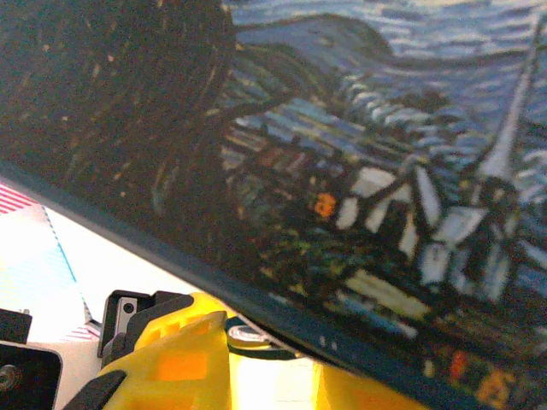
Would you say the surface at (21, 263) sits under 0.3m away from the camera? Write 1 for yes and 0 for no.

0

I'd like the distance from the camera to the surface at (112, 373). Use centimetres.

6.1cm

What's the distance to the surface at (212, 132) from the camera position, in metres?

0.061m

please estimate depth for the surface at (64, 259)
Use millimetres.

659mm

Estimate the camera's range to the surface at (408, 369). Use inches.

1.9in

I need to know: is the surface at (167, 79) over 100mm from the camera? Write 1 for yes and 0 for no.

0

